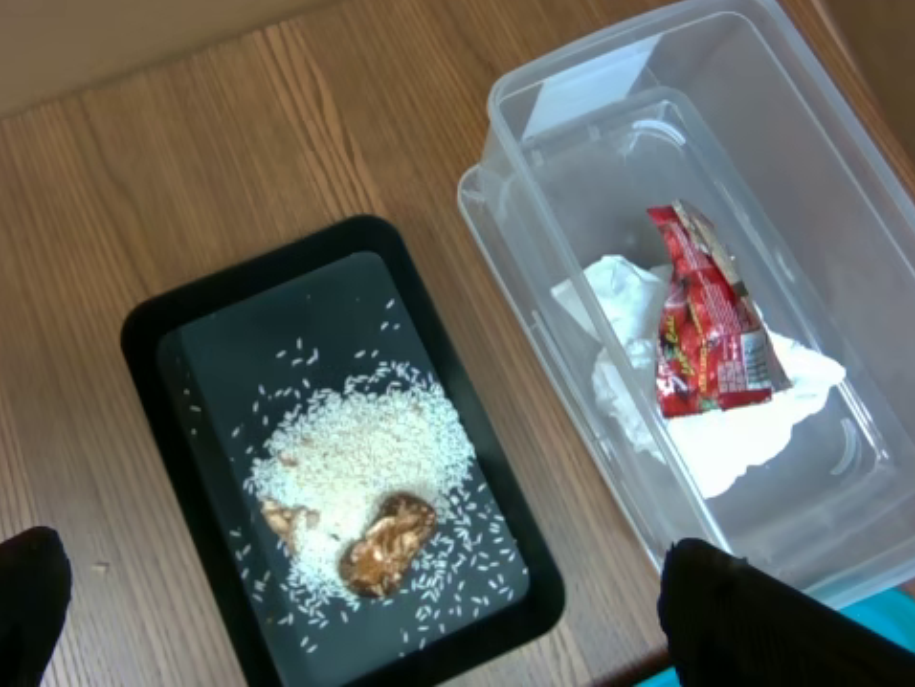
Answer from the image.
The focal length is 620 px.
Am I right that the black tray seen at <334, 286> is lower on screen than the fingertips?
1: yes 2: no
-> 2: no
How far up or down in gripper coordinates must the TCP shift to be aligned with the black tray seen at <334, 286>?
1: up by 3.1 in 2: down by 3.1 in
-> 2: down by 3.1 in
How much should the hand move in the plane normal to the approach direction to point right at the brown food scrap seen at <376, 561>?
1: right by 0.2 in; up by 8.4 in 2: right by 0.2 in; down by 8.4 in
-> 2: right by 0.2 in; down by 8.4 in
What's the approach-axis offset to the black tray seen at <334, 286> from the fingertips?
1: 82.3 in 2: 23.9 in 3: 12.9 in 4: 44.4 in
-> 3: 12.9 in
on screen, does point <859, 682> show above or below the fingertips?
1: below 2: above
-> 1: below
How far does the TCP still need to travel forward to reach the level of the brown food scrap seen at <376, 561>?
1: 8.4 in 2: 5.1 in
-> 1: 8.4 in
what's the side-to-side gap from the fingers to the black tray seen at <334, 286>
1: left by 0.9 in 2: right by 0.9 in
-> 1: left by 0.9 in
